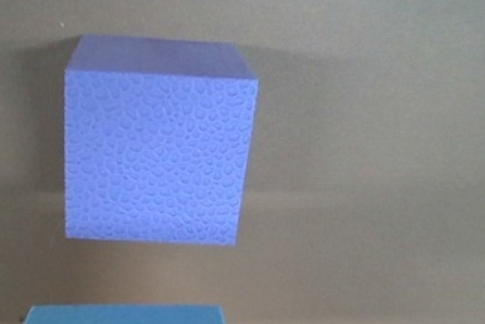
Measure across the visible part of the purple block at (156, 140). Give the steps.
Physical size ≈ 5.9 cm
Edges: (64, 136), (249, 144)
Size in the image = sqrt((249 - 64)^2 + (144 - 136)^2) = 185 px
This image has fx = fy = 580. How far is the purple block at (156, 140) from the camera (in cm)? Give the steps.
Depth = focal length * physical size / size in the image = 580 * 5.9 / 185 = 18.5 cm
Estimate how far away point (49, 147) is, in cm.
24.9
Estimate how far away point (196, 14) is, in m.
0.222
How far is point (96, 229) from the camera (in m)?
0.200
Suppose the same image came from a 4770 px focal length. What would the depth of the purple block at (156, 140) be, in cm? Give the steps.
Depth = focal length * physical size / size in the image = 4770 * 5.9 / 185 = 152.1 cm
